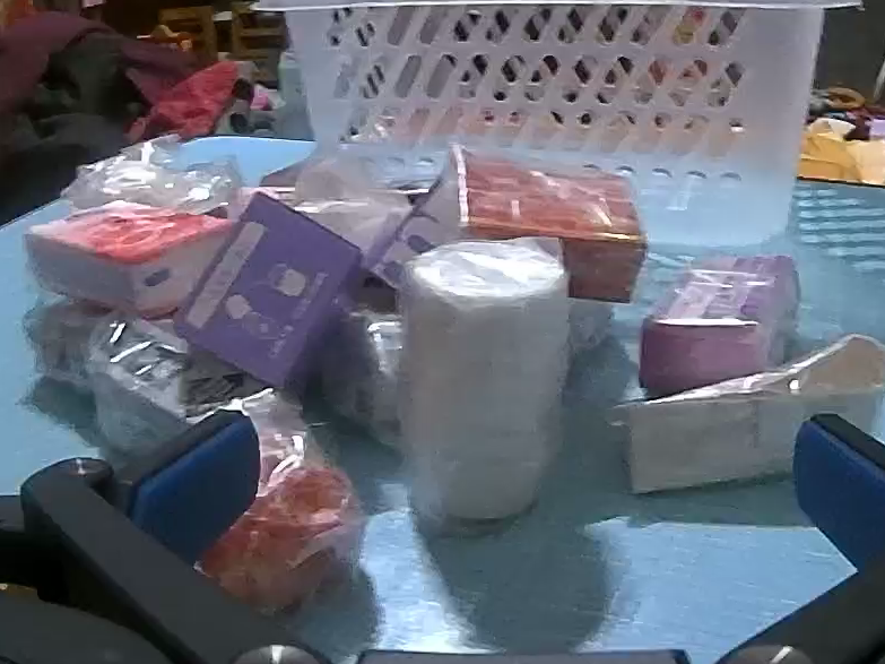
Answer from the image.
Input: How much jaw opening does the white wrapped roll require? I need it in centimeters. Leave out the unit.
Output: 4.3
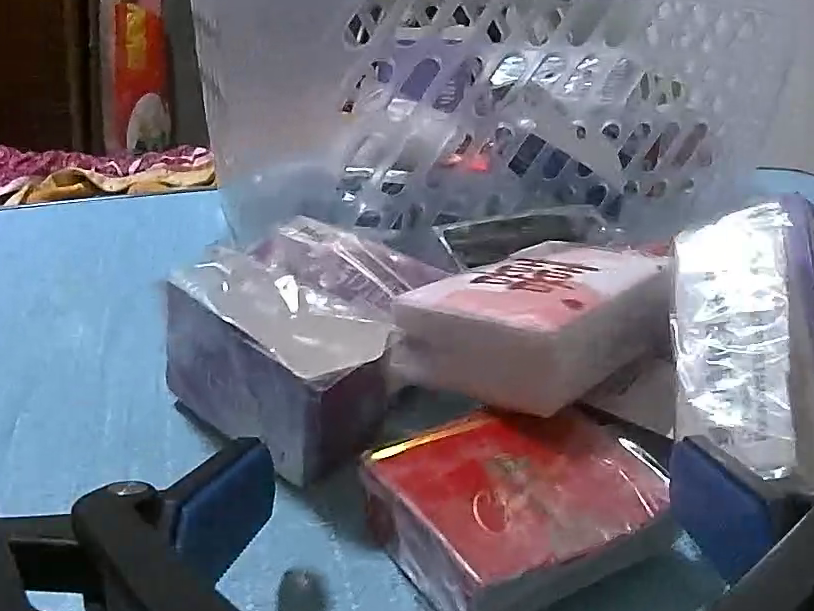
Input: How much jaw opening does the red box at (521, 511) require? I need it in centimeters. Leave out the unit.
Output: 5.8
